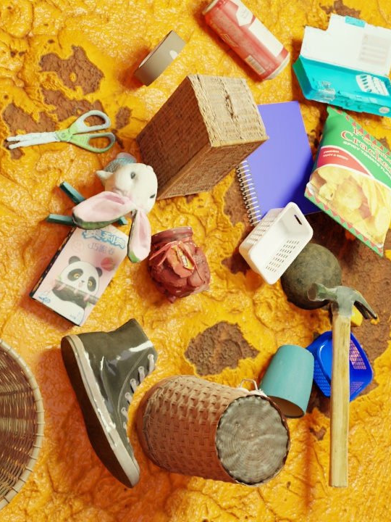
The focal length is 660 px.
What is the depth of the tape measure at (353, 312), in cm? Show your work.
Edge pixels: (350, 288), (350, 326)
True size across the view ≈ 6.9 cm
Size in the image = 326 − 288 = 38 px
Distance from the camera = focal length × true size ÷ size in the image = 660 × 6.9 ÷ 38 = 119.8 cm
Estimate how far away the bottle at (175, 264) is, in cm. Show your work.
Edge pixels: (163, 230), (187, 296)
True size across the view ≈ 10.8 cm
Size in the image = √((187 − 163)² + (296 − 230)²) = 70 px
Distance from the camera = focal length × true size ÷ size in the image = 660 × 10.8 ÷ 70 = 101.8 cm
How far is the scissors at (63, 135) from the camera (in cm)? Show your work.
Edge pixels: (6, 138), (115, 138)
True size across the view ≈ 16.7 cm
Size in the image = 115 − 6 = 109 px
Distance from the camera = focal length × true size ÷ size in the image = 660 × 16.7 ÷ 109 = 101.1 cm
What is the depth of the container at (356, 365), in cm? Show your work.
Edge pixels: (350, 332), (350, 401)
True size across the view ≈ 12.1 cm
Size in the image = 401 − 332 = 69 px
Distance from the camera = focal length × true size ÷ size in the image = 660 × 12.1 ÷ 69 = 115.7 cm
